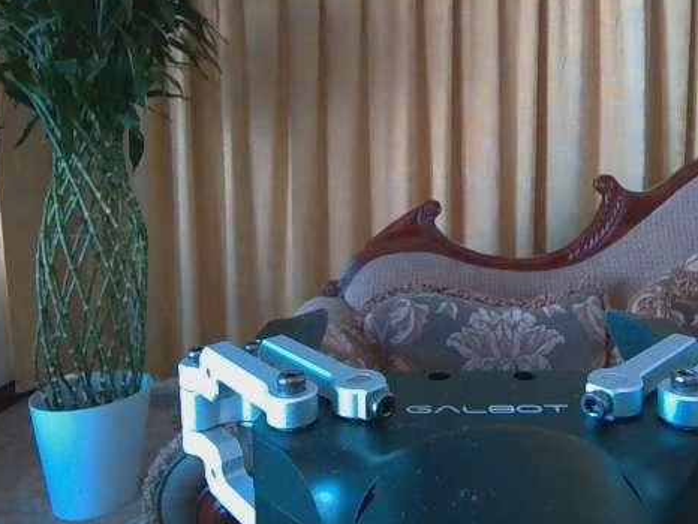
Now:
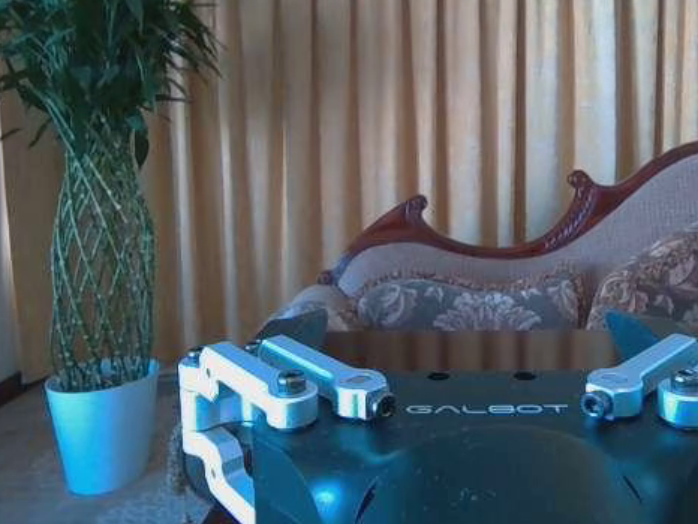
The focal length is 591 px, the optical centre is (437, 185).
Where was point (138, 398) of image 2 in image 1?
[128, 417]
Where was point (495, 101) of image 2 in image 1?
[514, 99]
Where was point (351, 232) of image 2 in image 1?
[359, 240]
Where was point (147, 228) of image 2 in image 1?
[140, 233]
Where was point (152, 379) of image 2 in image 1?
[144, 395]
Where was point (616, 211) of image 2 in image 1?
[646, 220]
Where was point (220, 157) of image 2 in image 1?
[223, 158]
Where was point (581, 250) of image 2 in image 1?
[609, 263]
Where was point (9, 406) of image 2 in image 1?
[0, 418]
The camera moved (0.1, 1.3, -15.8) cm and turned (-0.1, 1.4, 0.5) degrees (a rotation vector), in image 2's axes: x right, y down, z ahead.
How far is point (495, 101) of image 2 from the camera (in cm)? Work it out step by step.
In image 1: (514, 99)
Lens distortion: small
Corrected for the turn = (514, 99) rotated by (0.1, -1.4, -0.5) degrees = (499, 98)
Parallax in x = 499 − 495 = 4 px, too small to triangulate
Depth by eye ≈ 253.6 cm
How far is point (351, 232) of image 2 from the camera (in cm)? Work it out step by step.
In image 1: (359, 240)
Lens distortion: small
Corrected for the turn = (359, 240) rotated by (0.1, -1.4, -0.5) degrees = (345, 240)
Parallax in y = 240 − 232 = 8 px, too small to triangulate
Depth by eye ≈ 259.3 cm
